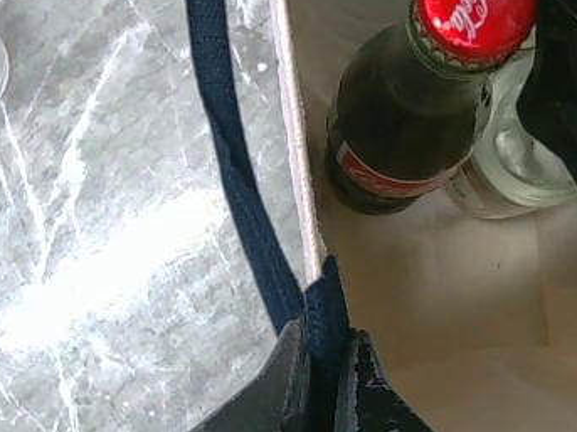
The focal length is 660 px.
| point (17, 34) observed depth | 39.9 cm |
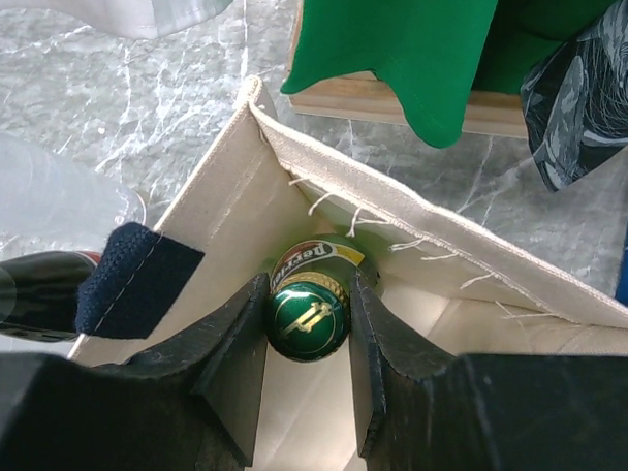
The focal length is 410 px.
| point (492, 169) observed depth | 37.2 cm |
